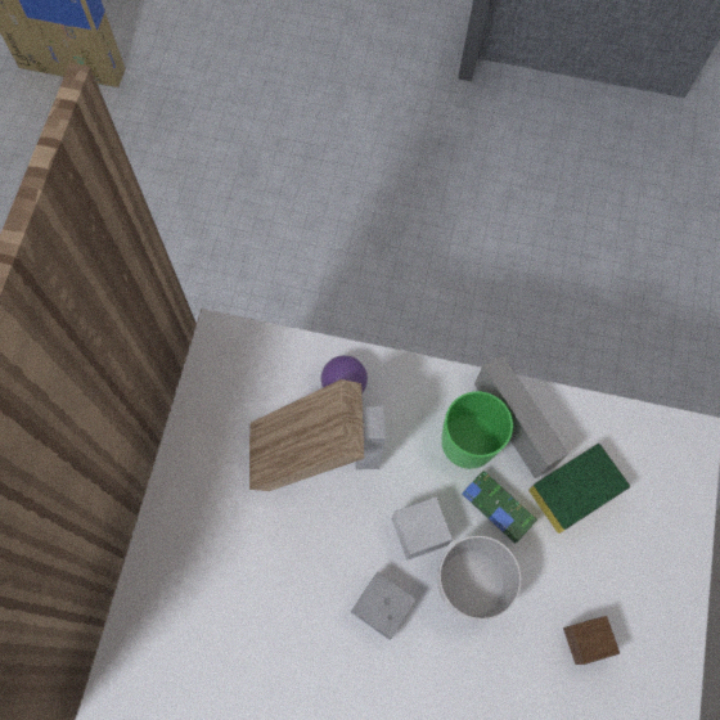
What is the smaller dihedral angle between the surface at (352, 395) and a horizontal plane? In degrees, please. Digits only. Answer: 35
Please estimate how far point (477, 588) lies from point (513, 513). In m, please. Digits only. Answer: 0.111
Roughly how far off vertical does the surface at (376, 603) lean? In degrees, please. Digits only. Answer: 90
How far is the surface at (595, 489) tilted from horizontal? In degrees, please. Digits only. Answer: 0
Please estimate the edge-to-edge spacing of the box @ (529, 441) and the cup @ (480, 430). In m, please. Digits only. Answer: 0.008
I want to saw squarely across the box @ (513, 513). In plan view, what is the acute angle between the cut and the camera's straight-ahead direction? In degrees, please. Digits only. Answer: 44
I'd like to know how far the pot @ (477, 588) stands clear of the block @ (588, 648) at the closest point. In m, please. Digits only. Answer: 0.082
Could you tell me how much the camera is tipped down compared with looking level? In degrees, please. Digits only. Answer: 70
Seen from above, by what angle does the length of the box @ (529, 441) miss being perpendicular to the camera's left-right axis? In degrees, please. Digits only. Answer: 33
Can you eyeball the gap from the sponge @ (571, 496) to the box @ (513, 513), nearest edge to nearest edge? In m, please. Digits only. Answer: 0.019
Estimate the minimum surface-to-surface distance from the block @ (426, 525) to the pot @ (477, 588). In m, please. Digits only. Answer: 0.007
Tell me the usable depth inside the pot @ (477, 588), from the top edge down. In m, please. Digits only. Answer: 0.077
